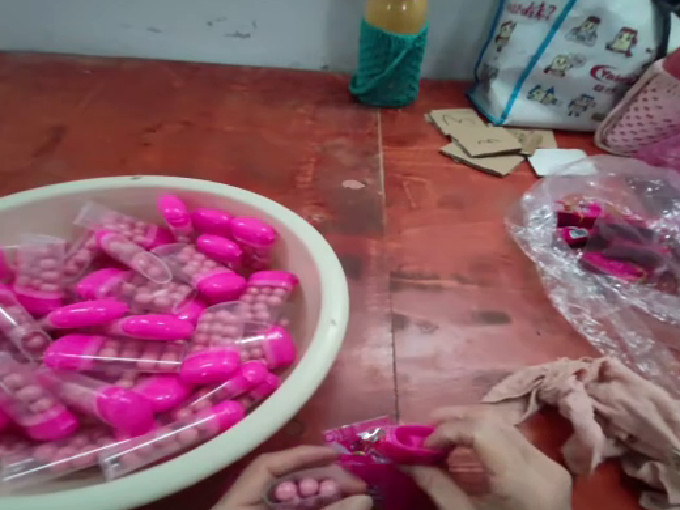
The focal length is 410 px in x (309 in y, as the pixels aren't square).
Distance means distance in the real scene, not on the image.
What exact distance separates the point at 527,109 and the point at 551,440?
549mm

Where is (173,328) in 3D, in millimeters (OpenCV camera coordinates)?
(-104, 63, 266)

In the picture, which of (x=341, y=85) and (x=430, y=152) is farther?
(x=341, y=85)

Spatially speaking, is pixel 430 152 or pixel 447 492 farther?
pixel 430 152

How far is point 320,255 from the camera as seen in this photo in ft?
0.96

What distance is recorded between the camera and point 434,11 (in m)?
0.63

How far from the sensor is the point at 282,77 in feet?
2.25

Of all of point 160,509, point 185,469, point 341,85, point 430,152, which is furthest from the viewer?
point 341,85

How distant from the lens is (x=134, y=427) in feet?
0.73

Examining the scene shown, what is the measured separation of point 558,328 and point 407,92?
18.85 inches

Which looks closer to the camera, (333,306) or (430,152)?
(333,306)

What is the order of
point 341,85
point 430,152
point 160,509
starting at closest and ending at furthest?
point 160,509, point 430,152, point 341,85

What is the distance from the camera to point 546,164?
1.733ft

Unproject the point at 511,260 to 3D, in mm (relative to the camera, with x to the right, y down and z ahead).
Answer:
(180, 9, 414)

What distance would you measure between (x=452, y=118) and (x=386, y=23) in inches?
6.62

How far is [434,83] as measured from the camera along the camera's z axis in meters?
0.69

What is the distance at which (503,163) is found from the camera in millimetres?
525

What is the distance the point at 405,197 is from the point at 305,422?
33.1 centimetres

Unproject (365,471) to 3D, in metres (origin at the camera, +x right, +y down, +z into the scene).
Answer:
(0.018, 0.198, 0.264)

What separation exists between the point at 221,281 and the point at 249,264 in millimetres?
43

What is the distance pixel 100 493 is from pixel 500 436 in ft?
0.61

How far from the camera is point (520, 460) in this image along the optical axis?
0.556 feet

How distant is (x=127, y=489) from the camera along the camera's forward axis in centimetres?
18.3
